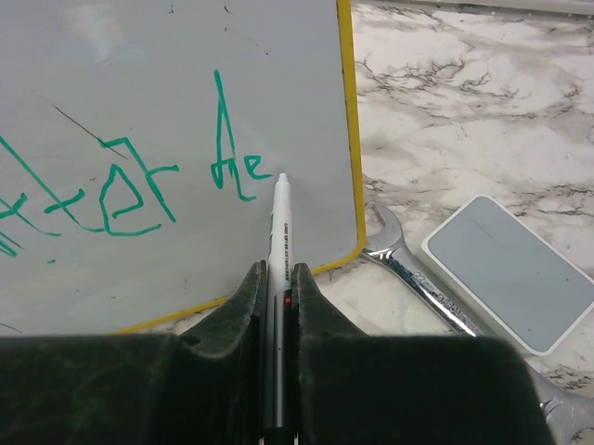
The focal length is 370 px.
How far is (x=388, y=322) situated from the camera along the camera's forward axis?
0.844ft

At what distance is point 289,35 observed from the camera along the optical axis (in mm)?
152

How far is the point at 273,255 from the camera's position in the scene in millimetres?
143

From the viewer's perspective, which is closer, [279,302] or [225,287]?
[279,302]

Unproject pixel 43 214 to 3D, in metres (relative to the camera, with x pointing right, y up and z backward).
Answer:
(-0.125, 0.005, -0.175)

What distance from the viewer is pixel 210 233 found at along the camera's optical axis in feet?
0.69

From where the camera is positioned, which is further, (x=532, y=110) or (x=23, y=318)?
(x=532, y=110)

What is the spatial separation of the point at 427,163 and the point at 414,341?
0.30 m

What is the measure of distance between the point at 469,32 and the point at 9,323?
0.46 m

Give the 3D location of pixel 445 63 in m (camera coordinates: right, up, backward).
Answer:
(0.143, 0.158, -0.352)

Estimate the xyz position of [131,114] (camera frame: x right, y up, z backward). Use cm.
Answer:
(-7.3, 4.8, -15.7)

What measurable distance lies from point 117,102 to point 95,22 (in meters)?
0.03

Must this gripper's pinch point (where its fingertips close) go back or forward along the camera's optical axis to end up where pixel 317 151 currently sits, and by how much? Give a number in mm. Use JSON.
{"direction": "forward", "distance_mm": 42}

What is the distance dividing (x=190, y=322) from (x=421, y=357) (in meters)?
0.26

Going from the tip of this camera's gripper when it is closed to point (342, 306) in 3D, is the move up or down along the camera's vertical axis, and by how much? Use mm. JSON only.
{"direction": "down", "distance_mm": 39}

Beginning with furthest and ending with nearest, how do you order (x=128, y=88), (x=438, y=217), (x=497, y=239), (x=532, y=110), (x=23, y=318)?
(x=532, y=110) > (x=438, y=217) > (x=497, y=239) > (x=23, y=318) > (x=128, y=88)

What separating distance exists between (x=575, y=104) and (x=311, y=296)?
35.1 centimetres

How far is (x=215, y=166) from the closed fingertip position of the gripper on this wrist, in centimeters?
7.0

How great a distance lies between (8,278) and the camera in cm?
19.4

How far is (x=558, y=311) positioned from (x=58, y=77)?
29.9 centimetres

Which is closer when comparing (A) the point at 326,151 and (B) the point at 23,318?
(A) the point at 326,151

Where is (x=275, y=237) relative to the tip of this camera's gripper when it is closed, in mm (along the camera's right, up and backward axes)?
(-4, 14, -2)

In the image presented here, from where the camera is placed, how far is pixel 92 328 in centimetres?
23.7

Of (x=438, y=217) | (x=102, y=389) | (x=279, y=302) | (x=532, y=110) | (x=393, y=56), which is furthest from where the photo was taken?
(x=393, y=56)

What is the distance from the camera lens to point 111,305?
0.749ft

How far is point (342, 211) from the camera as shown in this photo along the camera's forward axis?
0.738ft

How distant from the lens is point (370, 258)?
0.901ft
